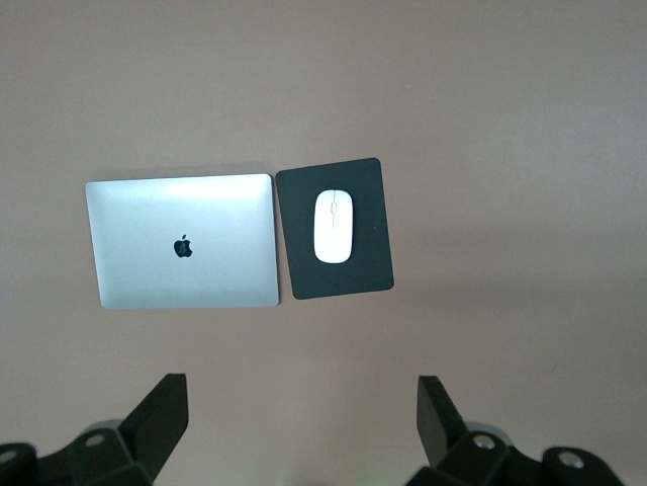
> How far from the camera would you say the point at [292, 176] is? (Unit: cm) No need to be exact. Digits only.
61
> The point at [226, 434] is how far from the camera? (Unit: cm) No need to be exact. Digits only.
69
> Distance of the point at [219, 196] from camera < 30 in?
yes
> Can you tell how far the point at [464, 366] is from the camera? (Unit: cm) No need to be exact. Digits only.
64
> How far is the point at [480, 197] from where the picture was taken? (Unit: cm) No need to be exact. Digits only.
60
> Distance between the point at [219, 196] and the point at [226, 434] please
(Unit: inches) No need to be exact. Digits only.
16
